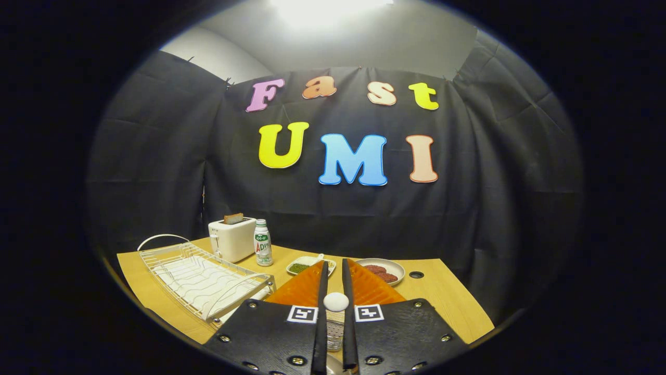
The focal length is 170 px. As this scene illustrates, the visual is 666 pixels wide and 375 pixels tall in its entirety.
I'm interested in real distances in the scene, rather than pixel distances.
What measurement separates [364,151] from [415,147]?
0.944ft

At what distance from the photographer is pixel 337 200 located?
33.75 inches

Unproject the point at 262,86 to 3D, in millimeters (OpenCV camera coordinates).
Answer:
(-541, -884, 893)

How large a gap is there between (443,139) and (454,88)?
1.778 ft

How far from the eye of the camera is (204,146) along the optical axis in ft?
2.769

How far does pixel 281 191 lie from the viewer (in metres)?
0.873

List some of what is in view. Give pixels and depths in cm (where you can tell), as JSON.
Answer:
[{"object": "smooth white knob", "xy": [336, 301]}, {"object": "rack", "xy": [200, 278]}, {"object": "table", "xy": [447, 297], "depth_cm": 32.1}, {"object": "bottle", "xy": [263, 243], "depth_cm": 52.8}, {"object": "plate", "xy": [395, 268], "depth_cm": 54.1}, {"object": "toaster", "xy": [232, 239], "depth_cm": 50.0}]

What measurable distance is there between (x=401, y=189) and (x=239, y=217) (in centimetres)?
78.1

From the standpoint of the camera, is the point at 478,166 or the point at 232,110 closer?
the point at 478,166

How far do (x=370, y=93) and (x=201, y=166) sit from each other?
1.203 meters

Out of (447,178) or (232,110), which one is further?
(232,110)

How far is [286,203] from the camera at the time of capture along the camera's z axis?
2.861 ft

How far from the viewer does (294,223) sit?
0.870m

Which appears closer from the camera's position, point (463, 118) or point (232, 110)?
point (463, 118)

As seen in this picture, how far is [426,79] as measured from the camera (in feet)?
2.690

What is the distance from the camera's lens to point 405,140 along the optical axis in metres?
0.831

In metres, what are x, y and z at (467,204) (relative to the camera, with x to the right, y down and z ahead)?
(0.708, 0.066, 0.735)

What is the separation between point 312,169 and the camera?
0.865 m
